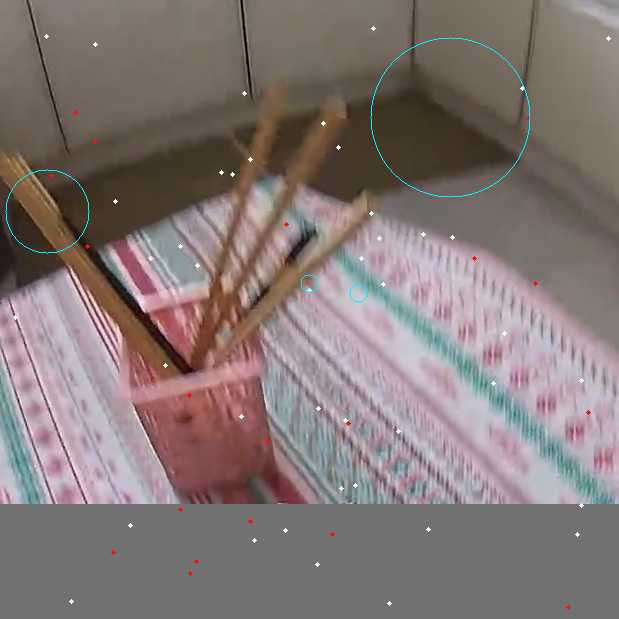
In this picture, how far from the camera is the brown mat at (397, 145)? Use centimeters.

About 124.0 cm

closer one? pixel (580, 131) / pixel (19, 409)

Pixel (19, 409)

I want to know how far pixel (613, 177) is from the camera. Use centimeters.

About 91.2 cm

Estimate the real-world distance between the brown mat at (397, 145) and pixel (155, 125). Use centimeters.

About 50.5 cm

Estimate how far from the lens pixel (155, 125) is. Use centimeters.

About 121.2 cm

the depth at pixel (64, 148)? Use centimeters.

About 114.3 cm

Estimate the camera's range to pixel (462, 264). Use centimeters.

About 51.7 cm

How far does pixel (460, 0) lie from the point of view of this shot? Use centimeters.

About 113.9 cm

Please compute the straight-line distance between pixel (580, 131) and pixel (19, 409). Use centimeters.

About 94.3 cm

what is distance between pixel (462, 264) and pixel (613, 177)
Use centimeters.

About 56.4 cm

